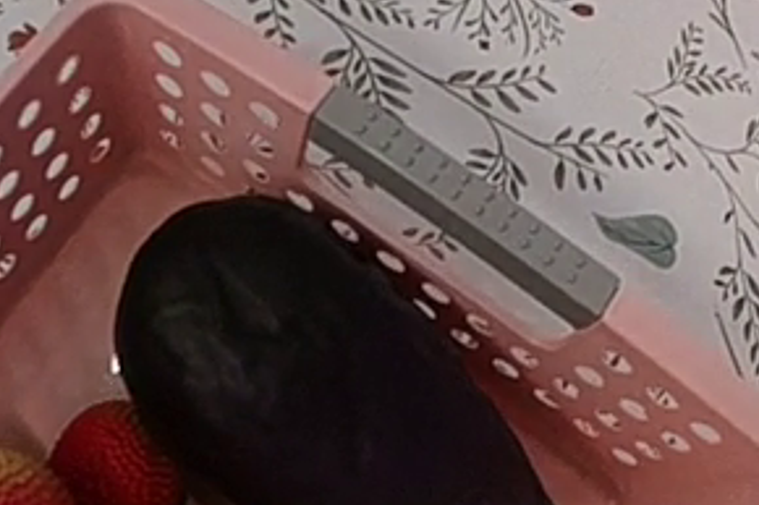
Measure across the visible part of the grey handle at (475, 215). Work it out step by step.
True span: about 7.9 cm
Edges: (320, 105), (606, 308)
Apparent span = sqrt((606 - 320)^2 + (308 - 105)^2) = 351 px
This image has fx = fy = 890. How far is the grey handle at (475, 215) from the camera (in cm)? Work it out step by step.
Depth = focal length * true span / apparent span = 890 * 7.9 / 351 = 20.0 cm
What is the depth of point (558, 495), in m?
0.264
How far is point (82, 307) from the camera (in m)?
0.268
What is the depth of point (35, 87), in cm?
20.2
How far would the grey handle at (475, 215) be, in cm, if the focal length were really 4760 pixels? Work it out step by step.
Depth = focal length * true span / apparent span = 4760 * 7.9 / 351 = 107.1 cm
